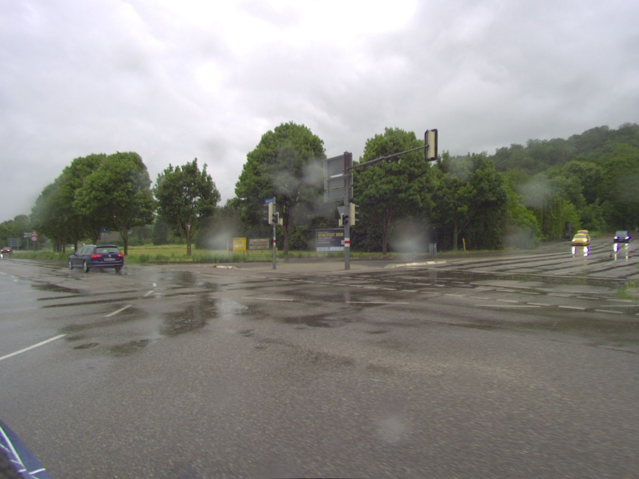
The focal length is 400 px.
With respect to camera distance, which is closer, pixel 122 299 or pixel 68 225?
pixel 122 299

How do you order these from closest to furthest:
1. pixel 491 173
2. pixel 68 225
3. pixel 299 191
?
1. pixel 299 191
2. pixel 491 173
3. pixel 68 225

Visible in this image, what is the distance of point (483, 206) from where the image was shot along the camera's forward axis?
41593 mm

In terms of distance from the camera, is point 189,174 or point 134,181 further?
point 134,181

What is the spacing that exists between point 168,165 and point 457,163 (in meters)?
30.1

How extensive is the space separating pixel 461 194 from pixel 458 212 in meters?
4.77

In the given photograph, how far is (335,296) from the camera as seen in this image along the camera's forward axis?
1096 centimetres

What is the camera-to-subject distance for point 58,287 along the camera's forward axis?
14.1 meters

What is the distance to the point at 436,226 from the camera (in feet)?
135

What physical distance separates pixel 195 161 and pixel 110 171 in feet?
32.4

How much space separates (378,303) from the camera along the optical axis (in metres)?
9.52

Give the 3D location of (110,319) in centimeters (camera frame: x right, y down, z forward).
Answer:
(-2068, 770, 3960)

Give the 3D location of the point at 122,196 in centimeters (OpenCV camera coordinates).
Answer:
(-1973, -413, 3992)

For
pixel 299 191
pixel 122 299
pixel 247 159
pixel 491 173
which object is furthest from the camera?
pixel 491 173

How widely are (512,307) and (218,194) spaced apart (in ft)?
109

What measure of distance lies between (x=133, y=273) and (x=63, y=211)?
32.3 metres

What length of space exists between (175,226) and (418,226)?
28251mm

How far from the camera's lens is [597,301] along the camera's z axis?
1138 centimetres

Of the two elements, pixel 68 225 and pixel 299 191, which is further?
pixel 68 225

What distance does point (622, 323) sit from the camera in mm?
10819

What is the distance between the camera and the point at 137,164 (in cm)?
4267

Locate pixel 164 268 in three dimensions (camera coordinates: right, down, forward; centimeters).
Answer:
(-1016, 187, 2618)

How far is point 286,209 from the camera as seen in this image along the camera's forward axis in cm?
3748
